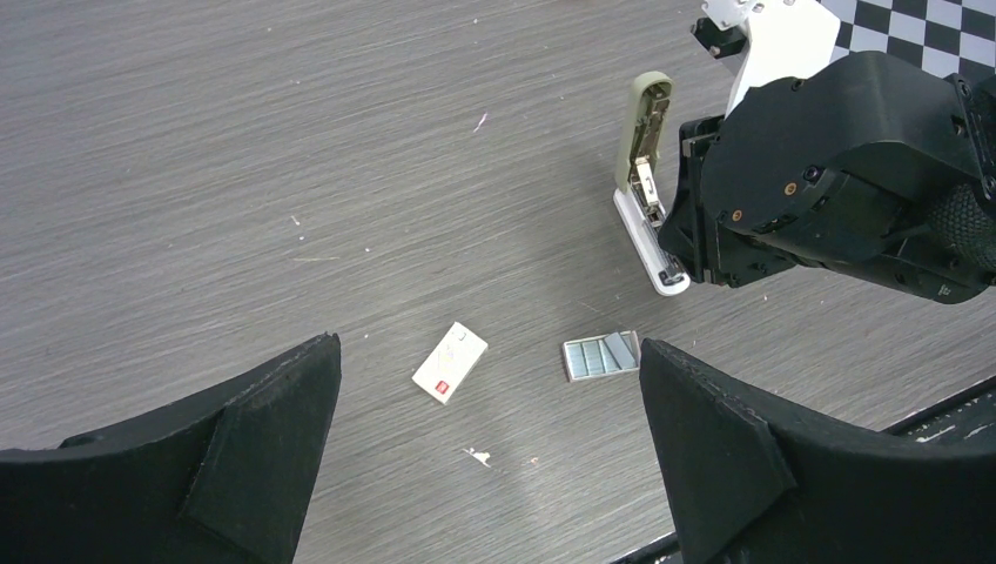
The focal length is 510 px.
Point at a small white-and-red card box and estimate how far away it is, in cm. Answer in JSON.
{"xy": [451, 360], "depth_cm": 37.7}
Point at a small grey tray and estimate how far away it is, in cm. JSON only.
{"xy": [601, 354], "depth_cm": 39.3}
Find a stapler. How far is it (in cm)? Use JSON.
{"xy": [643, 176], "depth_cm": 40.6}
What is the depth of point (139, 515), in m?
0.07
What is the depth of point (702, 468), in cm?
10.3
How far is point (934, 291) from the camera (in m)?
0.20
